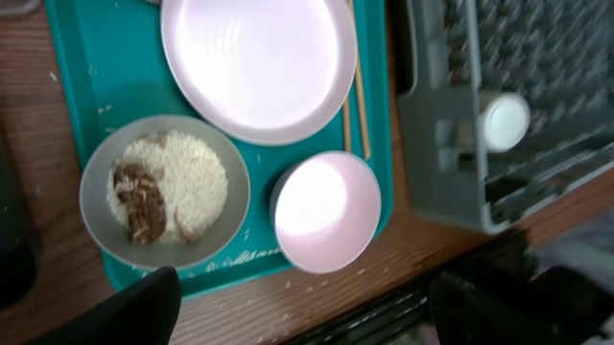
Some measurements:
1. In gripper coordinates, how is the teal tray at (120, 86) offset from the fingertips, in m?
0.152 meters to the left, 0.025 meters up and 0.186 meters forward
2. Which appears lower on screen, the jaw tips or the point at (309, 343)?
the point at (309, 343)
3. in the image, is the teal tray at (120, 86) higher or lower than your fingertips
higher
